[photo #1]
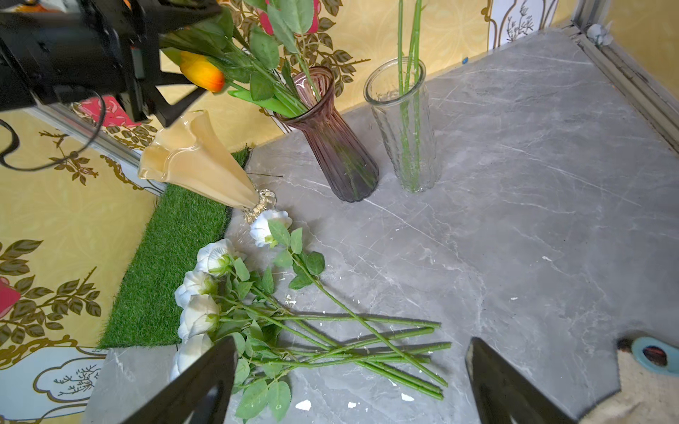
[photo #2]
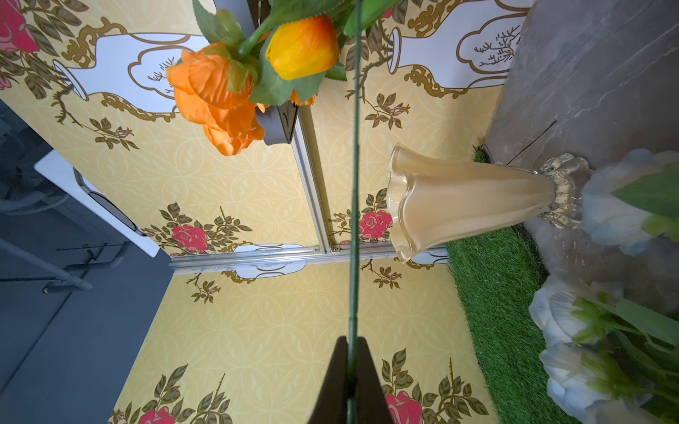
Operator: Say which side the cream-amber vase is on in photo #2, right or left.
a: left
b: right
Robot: b
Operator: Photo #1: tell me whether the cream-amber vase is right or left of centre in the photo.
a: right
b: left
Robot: b
